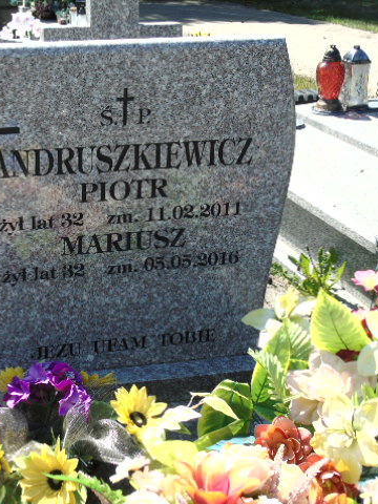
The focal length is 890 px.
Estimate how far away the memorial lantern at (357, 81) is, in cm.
468.1
